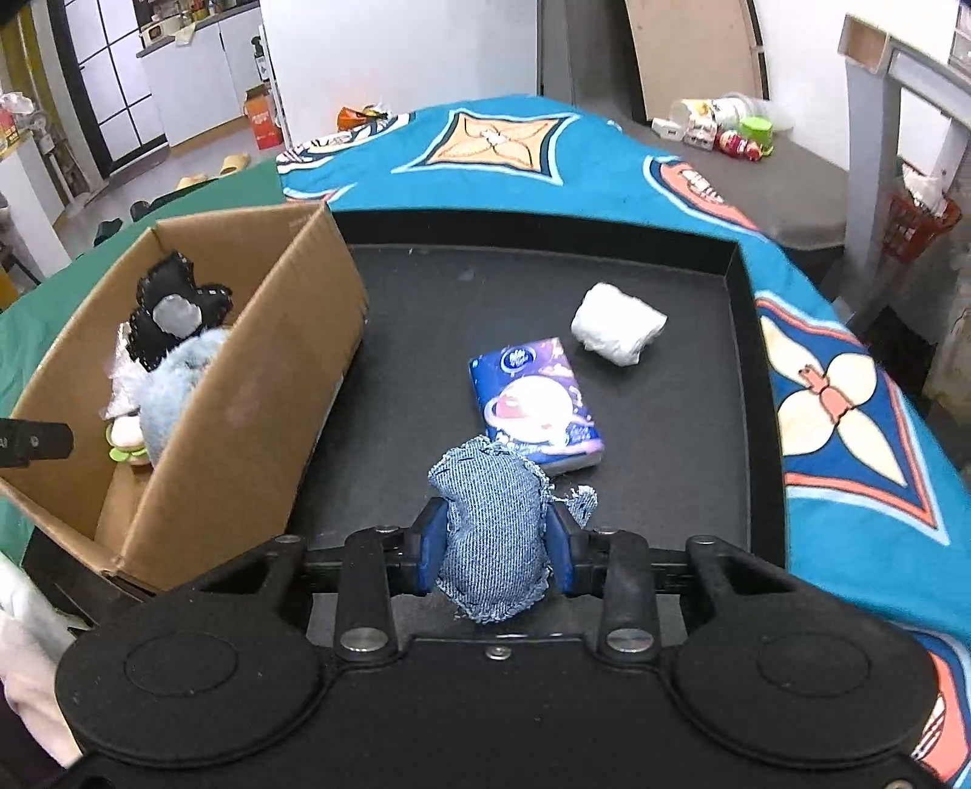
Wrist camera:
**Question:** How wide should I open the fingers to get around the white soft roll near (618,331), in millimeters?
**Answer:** 44 mm.

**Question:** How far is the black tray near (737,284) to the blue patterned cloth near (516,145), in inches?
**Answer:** 12.0 in.

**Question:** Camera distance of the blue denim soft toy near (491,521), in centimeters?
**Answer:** 12.7 cm.

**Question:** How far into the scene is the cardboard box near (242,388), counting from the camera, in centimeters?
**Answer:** 15.4 cm.

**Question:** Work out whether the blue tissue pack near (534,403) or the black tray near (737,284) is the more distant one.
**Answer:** The black tray.

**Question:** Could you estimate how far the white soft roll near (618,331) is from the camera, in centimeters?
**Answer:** 23.4 cm.

